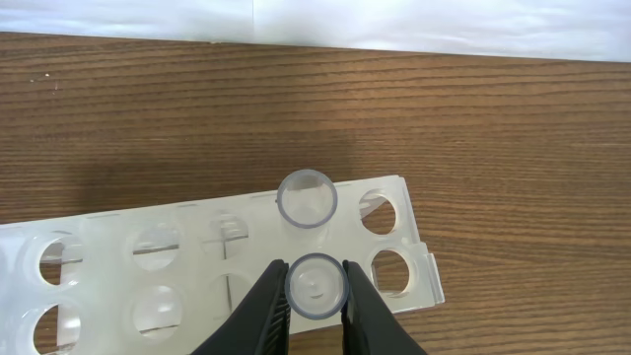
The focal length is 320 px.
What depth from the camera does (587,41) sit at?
0.28 metres

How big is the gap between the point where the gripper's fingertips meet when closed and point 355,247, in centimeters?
3.4

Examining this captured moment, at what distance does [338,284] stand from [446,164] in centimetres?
19.6

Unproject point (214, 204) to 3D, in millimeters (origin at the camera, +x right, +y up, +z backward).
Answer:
(-39, -10, -128)

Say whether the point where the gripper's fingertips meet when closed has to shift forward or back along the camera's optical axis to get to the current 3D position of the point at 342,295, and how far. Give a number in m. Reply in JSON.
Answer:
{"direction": "back", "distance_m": 0.019}

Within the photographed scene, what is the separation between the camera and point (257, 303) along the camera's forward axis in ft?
0.24

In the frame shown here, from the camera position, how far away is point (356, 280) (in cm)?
8.4

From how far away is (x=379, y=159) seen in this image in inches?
9.59

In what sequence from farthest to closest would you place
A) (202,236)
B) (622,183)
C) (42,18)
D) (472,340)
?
1. (622,183)
2. (42,18)
3. (472,340)
4. (202,236)

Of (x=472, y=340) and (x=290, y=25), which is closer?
(x=472, y=340)

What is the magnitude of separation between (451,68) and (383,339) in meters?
0.28

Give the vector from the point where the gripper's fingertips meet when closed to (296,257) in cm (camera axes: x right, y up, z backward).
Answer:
(-0.7, 0.0, -2.6)

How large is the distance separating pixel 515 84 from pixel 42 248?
344 millimetres

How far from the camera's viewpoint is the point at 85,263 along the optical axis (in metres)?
0.12

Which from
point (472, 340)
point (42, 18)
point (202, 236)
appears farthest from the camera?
point (42, 18)

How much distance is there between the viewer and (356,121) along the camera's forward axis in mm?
251

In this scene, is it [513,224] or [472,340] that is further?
[513,224]

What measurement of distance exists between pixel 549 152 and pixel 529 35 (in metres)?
0.10

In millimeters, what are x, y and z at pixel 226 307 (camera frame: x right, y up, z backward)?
(-33, -48, -121)

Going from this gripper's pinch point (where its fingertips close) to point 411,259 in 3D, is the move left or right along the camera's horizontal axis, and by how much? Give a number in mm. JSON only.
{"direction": "right", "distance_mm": 39}

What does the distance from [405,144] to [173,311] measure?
194mm

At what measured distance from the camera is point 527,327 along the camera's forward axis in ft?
0.71

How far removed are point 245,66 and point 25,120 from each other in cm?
15.6

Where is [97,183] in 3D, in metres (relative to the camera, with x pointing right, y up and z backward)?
(-0.143, -0.002, -0.211)

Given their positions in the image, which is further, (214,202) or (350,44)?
(350,44)

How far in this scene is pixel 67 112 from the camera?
22.5 centimetres

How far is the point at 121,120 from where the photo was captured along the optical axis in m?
0.23
